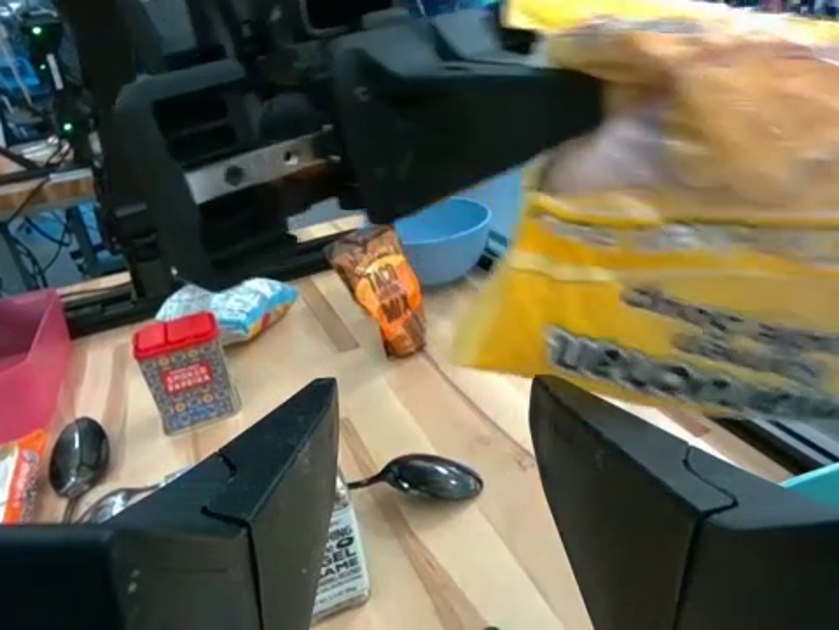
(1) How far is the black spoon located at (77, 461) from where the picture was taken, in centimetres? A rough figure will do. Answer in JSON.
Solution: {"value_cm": 42}
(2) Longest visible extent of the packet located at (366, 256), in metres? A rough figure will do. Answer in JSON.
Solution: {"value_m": 0.12}
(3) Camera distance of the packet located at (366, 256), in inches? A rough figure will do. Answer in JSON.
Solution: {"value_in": 20}
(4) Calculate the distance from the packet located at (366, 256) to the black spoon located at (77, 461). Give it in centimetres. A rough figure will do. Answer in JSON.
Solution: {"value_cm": 28}
